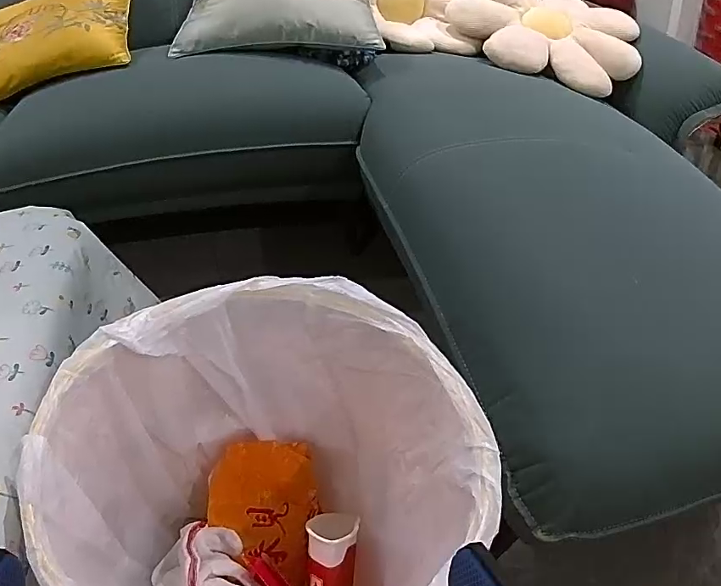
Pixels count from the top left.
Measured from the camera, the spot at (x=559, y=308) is 504 millimetres away.
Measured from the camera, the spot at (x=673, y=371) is 463 millimetres away.
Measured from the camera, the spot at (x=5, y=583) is 78 millimetres away.
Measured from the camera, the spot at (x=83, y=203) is 850 millimetres away.
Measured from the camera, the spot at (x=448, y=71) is 1041 millimetres away.
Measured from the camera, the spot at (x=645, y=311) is 513 millimetres away.
